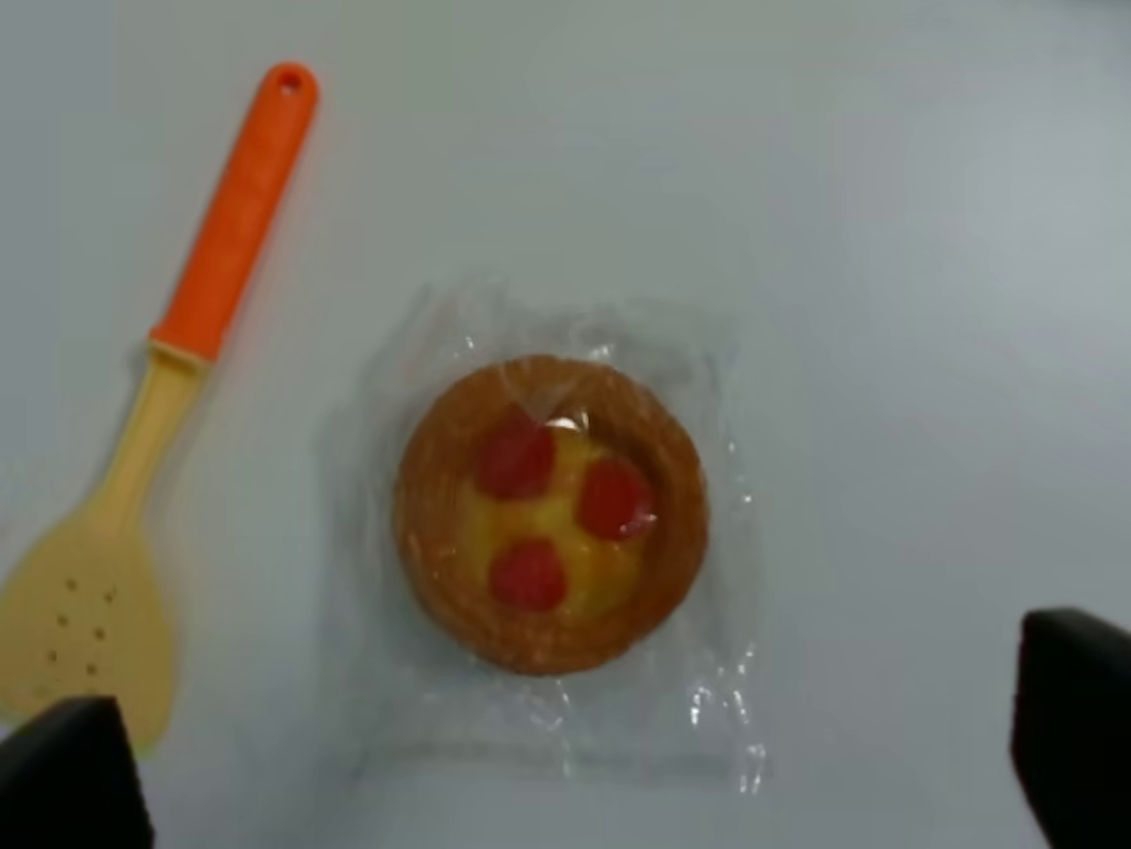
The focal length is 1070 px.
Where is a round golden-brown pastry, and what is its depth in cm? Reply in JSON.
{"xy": [552, 494], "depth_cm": 24.7}
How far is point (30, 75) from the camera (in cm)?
29.1
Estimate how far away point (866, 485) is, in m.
0.28
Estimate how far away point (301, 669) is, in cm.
28.7
